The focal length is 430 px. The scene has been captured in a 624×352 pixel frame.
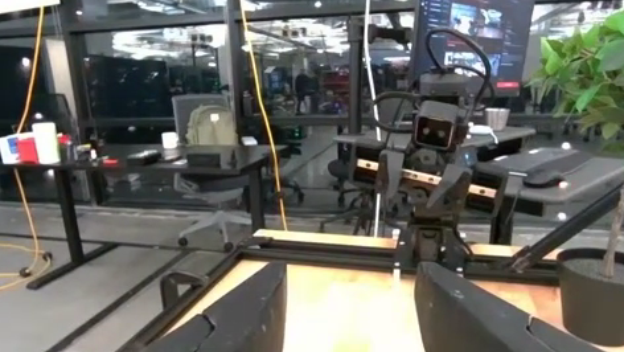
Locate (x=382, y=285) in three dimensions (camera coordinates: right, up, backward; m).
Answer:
(0.123, -0.191, -0.736)

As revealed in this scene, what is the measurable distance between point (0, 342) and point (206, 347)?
2.59 metres

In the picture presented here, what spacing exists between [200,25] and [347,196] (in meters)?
1.91

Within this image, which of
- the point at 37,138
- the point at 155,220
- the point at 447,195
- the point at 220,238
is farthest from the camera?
the point at 155,220

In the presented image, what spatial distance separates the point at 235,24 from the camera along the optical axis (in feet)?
11.49

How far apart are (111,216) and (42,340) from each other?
207.6 centimetres

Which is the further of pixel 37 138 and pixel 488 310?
pixel 37 138

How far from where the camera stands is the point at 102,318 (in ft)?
7.22

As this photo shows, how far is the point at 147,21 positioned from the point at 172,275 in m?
3.58

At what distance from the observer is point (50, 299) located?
2.42m

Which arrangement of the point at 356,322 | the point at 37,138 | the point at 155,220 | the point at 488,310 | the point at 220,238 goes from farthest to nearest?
the point at 155,220 > the point at 220,238 > the point at 37,138 > the point at 356,322 > the point at 488,310

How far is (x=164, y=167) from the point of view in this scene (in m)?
2.21

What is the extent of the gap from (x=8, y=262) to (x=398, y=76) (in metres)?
3.04

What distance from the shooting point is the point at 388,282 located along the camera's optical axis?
747 mm

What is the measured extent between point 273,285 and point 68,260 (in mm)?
3379

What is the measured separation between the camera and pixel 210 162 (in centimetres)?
227.3

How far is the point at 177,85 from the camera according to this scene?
3.82 m

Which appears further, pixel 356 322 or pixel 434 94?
pixel 356 322

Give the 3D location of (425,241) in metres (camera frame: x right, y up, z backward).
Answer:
(0.200, -0.116, -0.753)

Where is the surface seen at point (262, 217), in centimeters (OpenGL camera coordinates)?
(-29.4, -24.8, -252.3)

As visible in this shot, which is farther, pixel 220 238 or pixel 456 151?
pixel 220 238

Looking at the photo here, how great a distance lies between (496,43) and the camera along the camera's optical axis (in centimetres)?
154.9

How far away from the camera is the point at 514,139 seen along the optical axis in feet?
4.79
